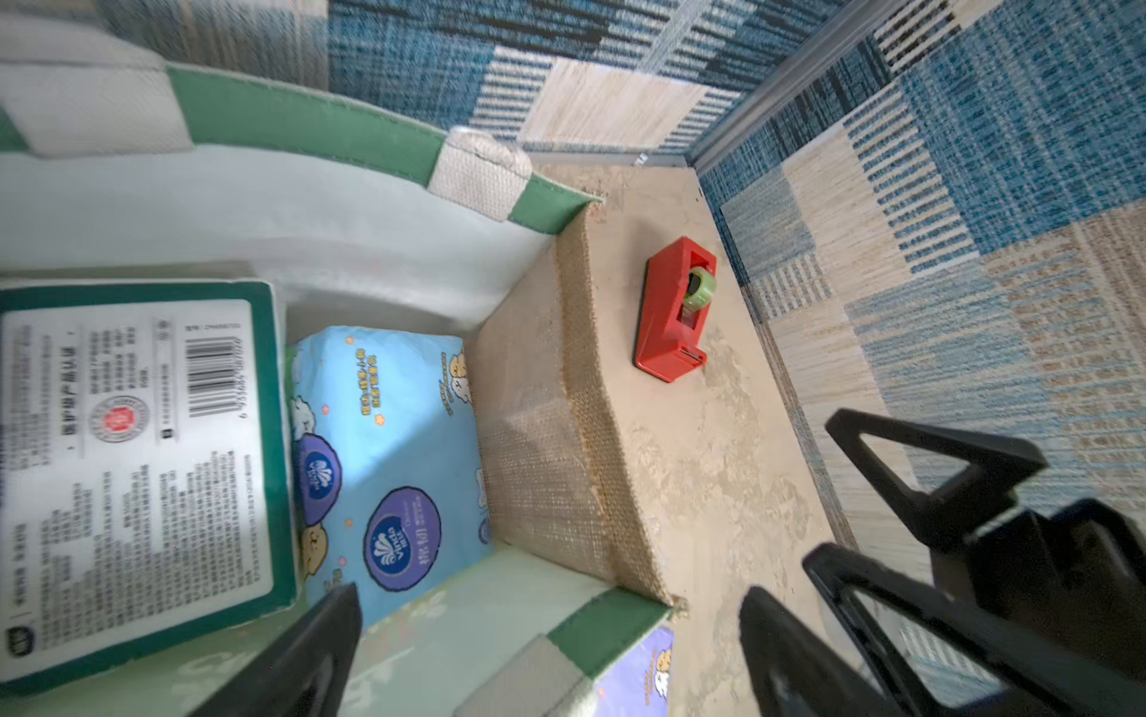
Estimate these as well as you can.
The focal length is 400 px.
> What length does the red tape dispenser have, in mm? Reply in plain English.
I'd put the red tape dispenser at 167 mm.
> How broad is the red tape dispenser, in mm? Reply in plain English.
77 mm
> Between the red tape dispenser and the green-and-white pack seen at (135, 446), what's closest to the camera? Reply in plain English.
The closer one is the green-and-white pack.
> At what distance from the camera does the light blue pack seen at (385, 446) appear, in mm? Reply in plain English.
Its depth is about 208 mm.
